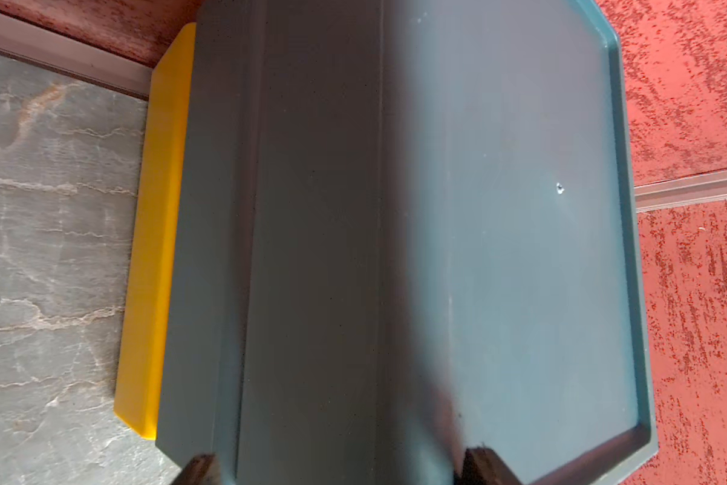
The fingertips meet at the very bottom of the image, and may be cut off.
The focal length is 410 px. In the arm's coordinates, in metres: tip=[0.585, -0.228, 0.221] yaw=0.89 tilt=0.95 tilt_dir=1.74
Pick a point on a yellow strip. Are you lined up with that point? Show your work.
Yellow strip: at (143, 372)
Spot straight below the gripper: (341, 470)
Error right in the picture ≈ -0.003 m
Error up in the picture ≈ 0.010 m
Picture right, in the arm's axes = (cos(yaw), sin(yaw)) = (cos(0.89), sin(0.89)) = (0.629, 0.777)
Picture up, in the arm's axes = (-sin(yaw), cos(yaw)) = (-0.777, 0.629)
Move = error right × picture right + error up × picture up = -0.003 × (0.629, 0.777) + 0.010 × (-0.777, 0.629) = (-0.010, 0.004) m
Goal = tip + move = (0.585, -0.228) + (-0.010, 0.004) = (0.575, -0.224) m
Distance to move = √((-0.010)² + 0.004²) = 0.011 m
Lined up (within 0.02 m)? 0.011 < 0.02, so yes
